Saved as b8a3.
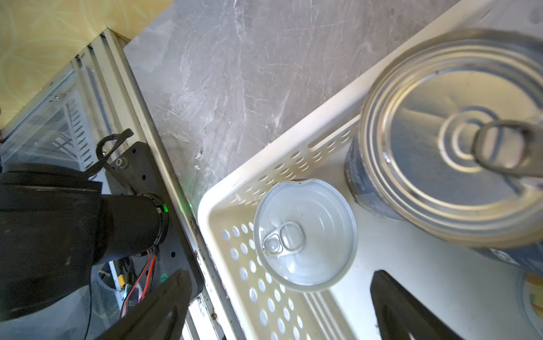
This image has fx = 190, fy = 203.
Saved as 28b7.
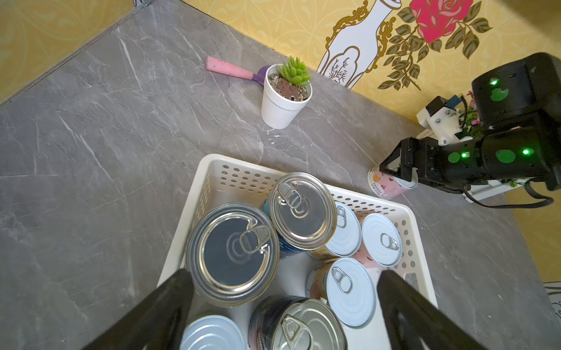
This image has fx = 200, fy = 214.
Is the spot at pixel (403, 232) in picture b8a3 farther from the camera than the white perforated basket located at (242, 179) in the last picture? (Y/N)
N
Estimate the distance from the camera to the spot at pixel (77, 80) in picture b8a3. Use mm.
314
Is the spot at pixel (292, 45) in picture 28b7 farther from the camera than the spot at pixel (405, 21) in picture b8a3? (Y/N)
Y
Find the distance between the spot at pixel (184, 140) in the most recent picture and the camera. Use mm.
336
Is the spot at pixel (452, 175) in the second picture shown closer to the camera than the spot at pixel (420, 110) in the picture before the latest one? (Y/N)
N
